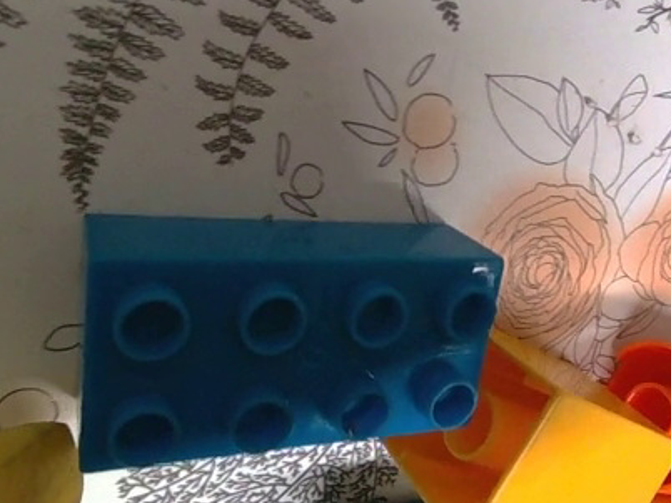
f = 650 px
The horizontal offset in the image from the tool tip to the yellow-orange brick located at <528, 468> is 2.5 cm to the right.
To bring the fingertips to the blue brick located at <279, 350>, the gripper must move 1.4 cm to the left, 1.5 cm up and 0.4 cm forward.
Depth-wise, along the approach, the yellow-orange brick located at <528, 468> lies in front of the fingers by 1.0 cm.
In the camera picture, the vertical way to aim at the yellow-orange brick located at <528, 468> is down.
